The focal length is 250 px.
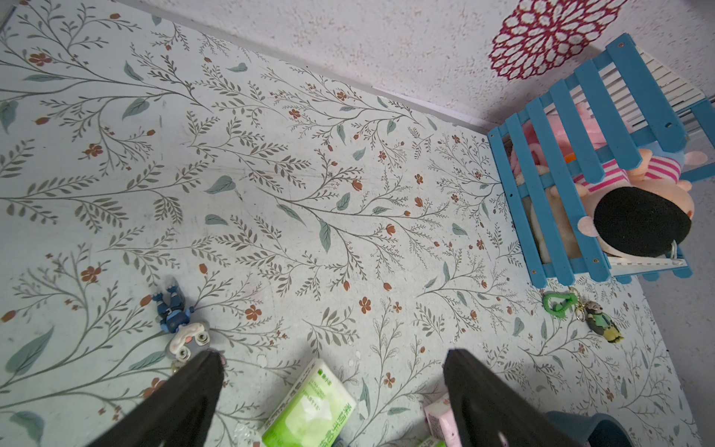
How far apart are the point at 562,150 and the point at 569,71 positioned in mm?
161

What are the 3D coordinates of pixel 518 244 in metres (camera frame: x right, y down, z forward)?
(0.324, 0.040, 0.452)

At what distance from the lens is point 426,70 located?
0.456m

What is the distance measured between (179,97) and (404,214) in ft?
1.066

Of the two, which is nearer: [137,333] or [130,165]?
[137,333]

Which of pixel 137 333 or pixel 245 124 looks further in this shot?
pixel 245 124

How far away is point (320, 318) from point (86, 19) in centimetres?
42.5

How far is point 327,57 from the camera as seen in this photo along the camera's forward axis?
42.7cm

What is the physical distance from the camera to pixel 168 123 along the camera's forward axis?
287 mm

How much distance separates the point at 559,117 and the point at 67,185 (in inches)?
25.78

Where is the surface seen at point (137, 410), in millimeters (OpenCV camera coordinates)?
(-51, 44, 62)

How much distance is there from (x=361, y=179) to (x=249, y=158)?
0.154 m

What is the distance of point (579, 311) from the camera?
0.455m

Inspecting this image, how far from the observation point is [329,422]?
0.742ft

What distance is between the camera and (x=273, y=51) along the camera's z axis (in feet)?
1.308

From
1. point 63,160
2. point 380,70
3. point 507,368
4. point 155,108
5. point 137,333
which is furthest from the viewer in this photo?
point 380,70

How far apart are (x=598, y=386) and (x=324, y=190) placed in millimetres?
541

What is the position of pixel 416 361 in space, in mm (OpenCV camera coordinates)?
(93, 161, 305)

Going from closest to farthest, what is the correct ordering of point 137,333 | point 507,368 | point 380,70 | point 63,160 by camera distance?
point 137,333
point 63,160
point 507,368
point 380,70

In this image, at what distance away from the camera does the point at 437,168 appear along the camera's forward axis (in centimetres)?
43.7

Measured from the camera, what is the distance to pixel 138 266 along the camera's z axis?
232 mm

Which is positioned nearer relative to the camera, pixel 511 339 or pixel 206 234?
pixel 206 234

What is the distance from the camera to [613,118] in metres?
0.349
